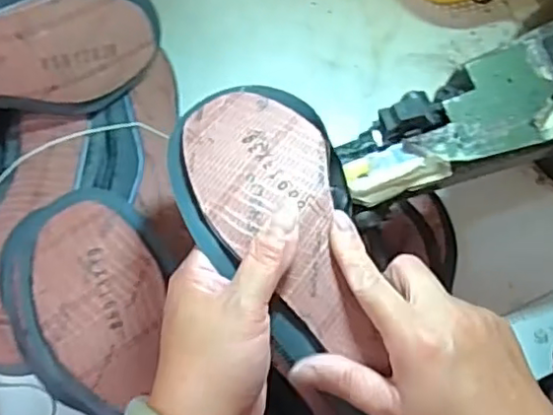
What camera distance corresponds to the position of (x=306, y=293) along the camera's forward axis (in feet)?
1.101

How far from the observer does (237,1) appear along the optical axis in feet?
1.999

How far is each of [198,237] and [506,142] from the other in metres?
0.200

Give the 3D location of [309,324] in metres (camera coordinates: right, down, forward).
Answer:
(0.019, 0.064, 0.335)

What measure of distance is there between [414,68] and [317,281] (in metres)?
0.328

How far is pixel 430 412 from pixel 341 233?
10.2 centimetres

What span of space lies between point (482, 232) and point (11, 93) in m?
0.405

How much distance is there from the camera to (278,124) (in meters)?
0.367

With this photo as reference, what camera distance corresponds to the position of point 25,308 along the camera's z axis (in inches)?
17.16

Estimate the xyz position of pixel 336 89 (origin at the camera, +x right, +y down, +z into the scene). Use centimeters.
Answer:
(5.9, -11.1, 58.3)

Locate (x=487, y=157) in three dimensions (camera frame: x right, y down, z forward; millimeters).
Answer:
(135, -32, 385)

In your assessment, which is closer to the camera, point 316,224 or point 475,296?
point 316,224

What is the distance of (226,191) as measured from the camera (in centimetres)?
34.1

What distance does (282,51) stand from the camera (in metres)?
0.597

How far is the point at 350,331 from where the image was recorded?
1.107ft

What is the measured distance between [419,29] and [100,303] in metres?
0.394

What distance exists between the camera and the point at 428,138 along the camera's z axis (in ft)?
1.257

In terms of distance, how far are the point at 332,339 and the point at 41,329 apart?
0.682ft

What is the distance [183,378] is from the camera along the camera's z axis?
299 mm
